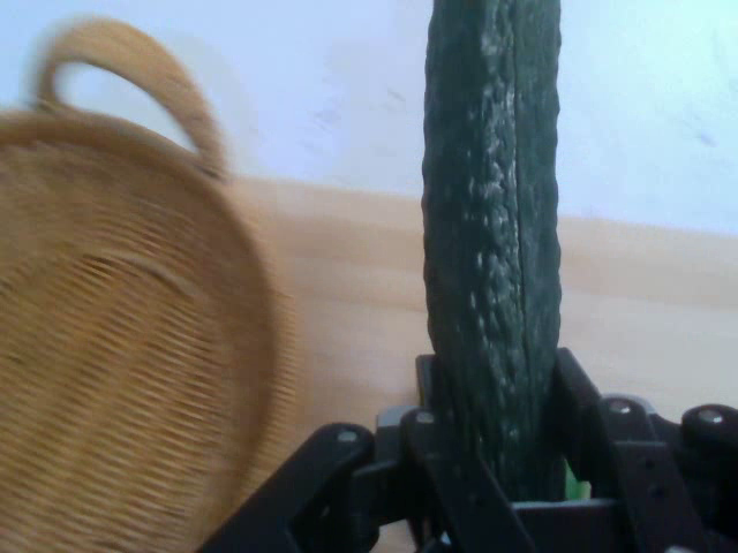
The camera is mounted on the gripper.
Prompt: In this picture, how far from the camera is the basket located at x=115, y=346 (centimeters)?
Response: Approx. 36.6 cm

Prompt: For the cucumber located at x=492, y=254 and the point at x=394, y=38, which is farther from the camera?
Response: The point at x=394, y=38

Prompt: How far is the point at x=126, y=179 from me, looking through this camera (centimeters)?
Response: Approx. 36.5 cm

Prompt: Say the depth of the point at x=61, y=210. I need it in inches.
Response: Approx. 14.5 in

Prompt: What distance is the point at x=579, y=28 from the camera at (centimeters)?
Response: Approx. 46.0 cm

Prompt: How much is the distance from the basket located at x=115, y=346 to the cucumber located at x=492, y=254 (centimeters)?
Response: Approx. 26.9 cm

